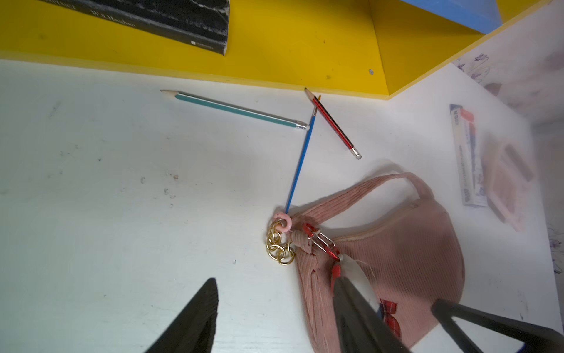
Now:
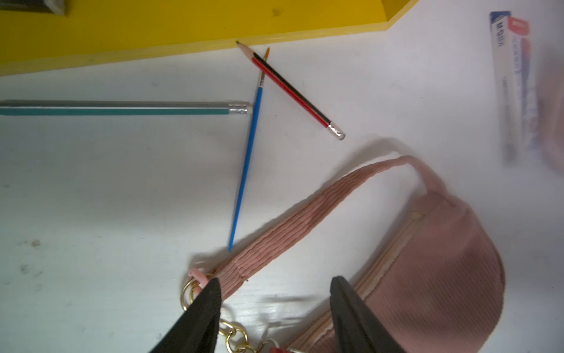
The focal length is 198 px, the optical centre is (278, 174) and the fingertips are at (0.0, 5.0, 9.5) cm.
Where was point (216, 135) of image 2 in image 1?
[286, 138]
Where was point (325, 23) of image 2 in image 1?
[354, 89]
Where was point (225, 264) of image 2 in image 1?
[297, 215]
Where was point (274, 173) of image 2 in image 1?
[318, 169]
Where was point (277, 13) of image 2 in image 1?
[329, 77]
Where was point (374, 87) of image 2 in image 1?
[380, 132]
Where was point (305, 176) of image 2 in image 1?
[337, 176]
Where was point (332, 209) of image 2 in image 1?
[363, 196]
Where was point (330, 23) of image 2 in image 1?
[357, 89]
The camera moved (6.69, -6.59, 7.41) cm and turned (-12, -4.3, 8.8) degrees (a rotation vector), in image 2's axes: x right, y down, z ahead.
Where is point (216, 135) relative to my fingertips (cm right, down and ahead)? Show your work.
Match in image 1: (286, 138)
Lens distortion: small
Without the rotation = (286, 138) rotated by (12, 4.3, -8.8) degrees = (293, 91)
Shift in x = 293 - 216 = 77 px
Pixels from centre = 293 - 278 = 15 px
Depth = (focal length × move right - pixels from centre × move ahead) / shift = (198 × 6.69 - 15 × 7.41) / 77 = (1324.62 - 111.15) / 77 = 1213.47 / 77 = 15.8 cm
Right of the camera ≈ -4.9 cm
Down from the camera ≈ -2.9 cm
From the fingertips = (right, down, depth) - fingertips = (-4.9, -2.9, 15.8) - (0.0, 5.0, 9.5) = (-4.9, -7.9, 6.3) cm
Would closing now pinch that exact spot? no
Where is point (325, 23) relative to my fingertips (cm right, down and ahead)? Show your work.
Match in image 1: (354, 89)
Lens distortion: small
Without the rotation = (354, 89) rotated by (12, 4.3, -8.8) degrees = (363, 16)
Shift in x = 363 - 325 = 38 px
Pixels from centre = 363 - 278 = 85 px
Depth = (focal length × move right - pixels from centre × move ahead) / shift = (198 × 6.69 - 85 × 7.41) / 38 = (1324.62 - 629.85) / 38 = 694.77 / 38 = 18.3 cm
Right of the camera ≈ 4.4 cm
Down from the camera ≈ -13.0 cm
From the fingertips = (right, down, depth) - fingertips = (4.4, -13.0, 18.3) - (0.0, 5.0, 9.5) = (4.4, -18.0, 8.8) cm
Would closing now pinch that exact spot? no
